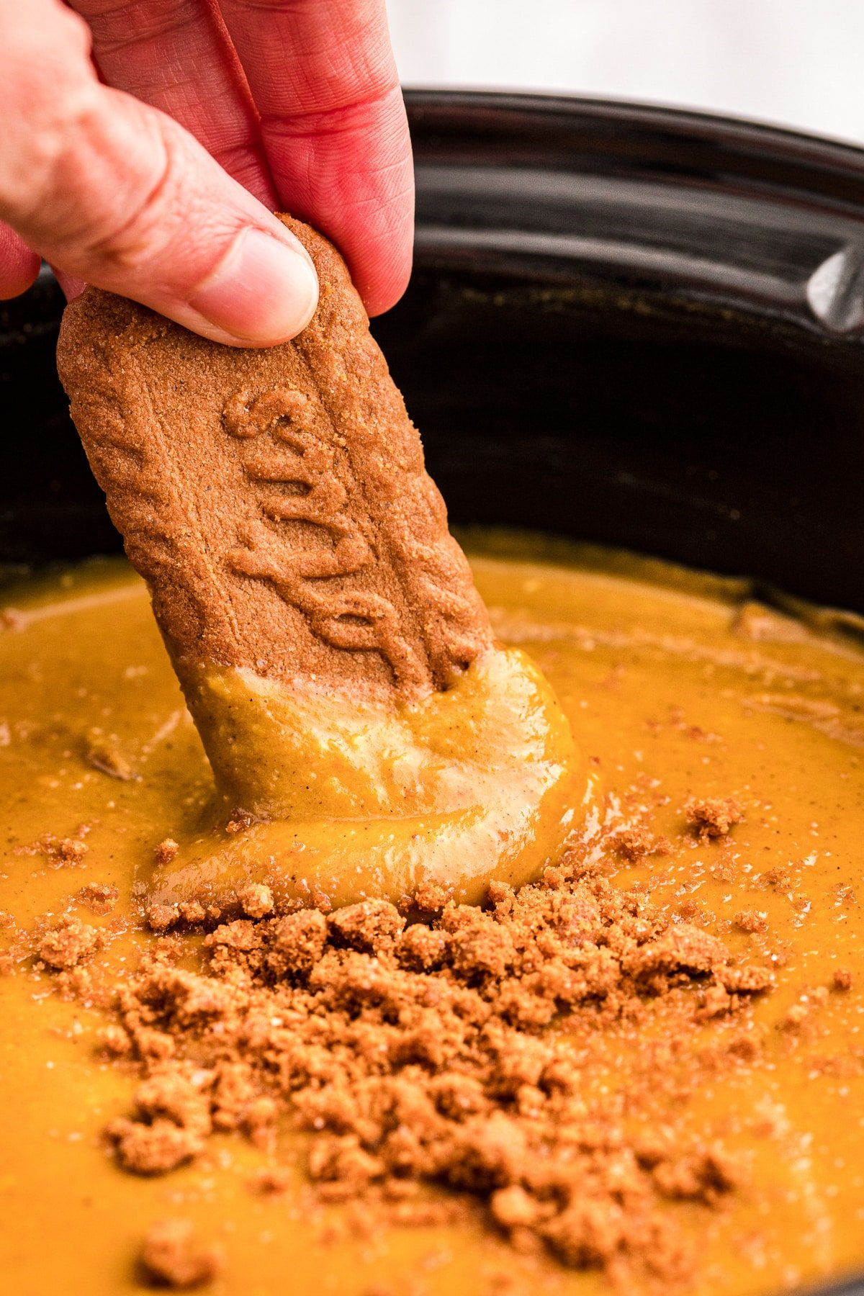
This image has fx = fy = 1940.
At what distance from the camera does the embossed cookie appear? Use m. A rough figure will do.
0.19 meters

Looking at this photo, what's the depth of the point at (227, 633)? Use m. A rough figure will do.
0.19 meters

Estimate how far from the lens the point at (701, 449) is. Use m. A rough figure will do.
0.24 meters

How much is the distance from the point at (842, 706) to the embossed cookie @ (275, 497)? Use m. A rough figure will do.
0.07 meters

Quick one: depth of the point at (623, 492)? Use m. A rough figure will do.
0.25 meters

Camera-to-point at (842, 706) range? Use m. A rough figure will do.
0.22 meters

